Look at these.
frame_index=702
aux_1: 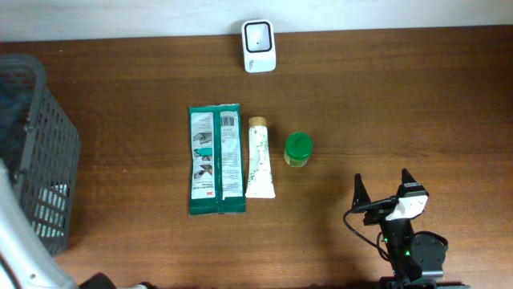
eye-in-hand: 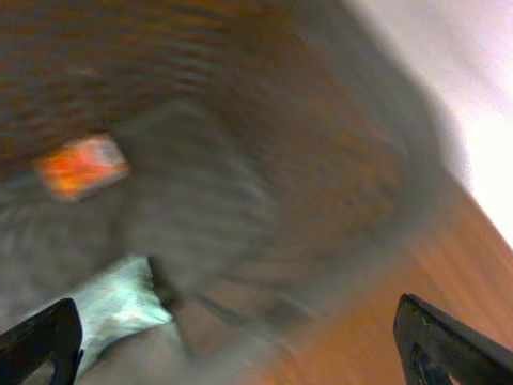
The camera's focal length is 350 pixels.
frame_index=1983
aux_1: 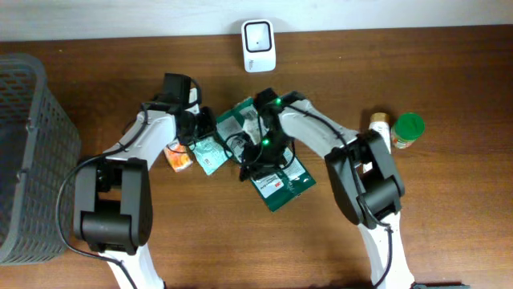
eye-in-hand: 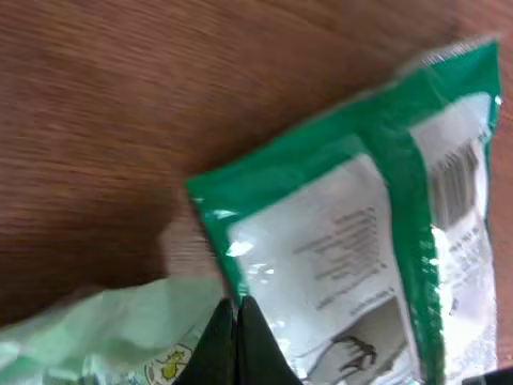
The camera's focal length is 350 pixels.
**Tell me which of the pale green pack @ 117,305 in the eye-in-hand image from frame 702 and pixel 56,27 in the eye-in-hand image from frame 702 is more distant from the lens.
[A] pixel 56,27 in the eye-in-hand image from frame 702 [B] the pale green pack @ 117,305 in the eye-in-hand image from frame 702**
[B]

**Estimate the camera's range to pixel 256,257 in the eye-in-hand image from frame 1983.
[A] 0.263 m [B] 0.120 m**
[B]

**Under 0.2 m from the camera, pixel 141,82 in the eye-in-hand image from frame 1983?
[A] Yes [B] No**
[A]

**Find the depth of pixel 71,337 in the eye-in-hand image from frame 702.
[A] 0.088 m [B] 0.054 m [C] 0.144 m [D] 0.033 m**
[A]

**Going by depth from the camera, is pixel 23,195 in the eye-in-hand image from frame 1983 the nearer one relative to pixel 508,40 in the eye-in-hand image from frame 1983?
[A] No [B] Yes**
[B]

